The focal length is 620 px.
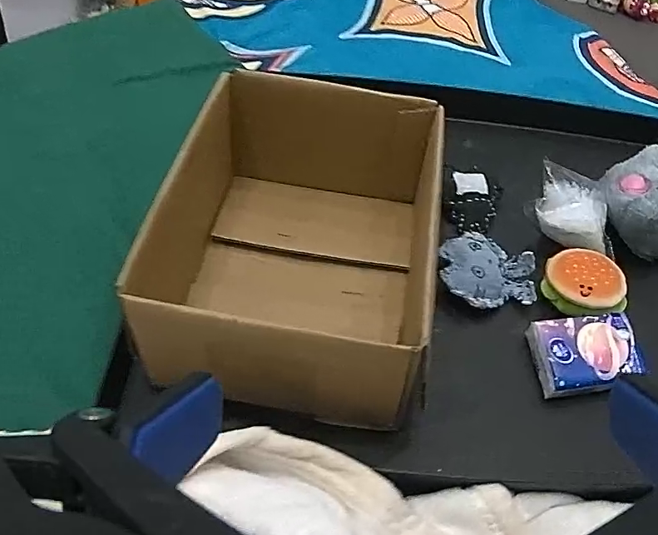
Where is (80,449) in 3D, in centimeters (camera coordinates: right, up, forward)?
(-3.7, -2.7, 8.4)

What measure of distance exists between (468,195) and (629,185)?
0.122 metres

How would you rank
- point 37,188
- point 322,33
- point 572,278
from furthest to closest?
point 322,33 → point 37,188 → point 572,278

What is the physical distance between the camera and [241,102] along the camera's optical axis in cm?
42.4

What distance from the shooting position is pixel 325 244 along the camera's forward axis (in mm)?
435

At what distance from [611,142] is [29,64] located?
61.3 centimetres

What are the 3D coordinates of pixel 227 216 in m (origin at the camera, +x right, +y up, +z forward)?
(-0.074, 0.036, 0.447)

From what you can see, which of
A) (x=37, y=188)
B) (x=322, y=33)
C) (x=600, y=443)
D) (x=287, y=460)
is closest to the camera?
(x=287, y=460)

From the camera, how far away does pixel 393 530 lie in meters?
0.281

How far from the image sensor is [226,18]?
2.156ft

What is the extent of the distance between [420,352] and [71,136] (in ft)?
1.336

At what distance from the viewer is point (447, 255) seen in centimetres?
42.5

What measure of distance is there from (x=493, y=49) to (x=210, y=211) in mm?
384

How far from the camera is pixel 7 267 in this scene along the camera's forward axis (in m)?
0.434

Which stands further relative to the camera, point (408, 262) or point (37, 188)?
point (37, 188)

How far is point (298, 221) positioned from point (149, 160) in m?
0.158

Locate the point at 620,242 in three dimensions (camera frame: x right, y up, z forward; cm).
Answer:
(23.2, 1.8, 45.6)

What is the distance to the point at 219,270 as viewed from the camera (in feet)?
1.373

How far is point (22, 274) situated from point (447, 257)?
0.317 m

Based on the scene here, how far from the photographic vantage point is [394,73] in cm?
59.9

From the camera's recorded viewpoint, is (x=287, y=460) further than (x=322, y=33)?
No

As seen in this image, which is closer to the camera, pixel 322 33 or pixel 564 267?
pixel 564 267

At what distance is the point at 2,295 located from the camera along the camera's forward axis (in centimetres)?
41.8
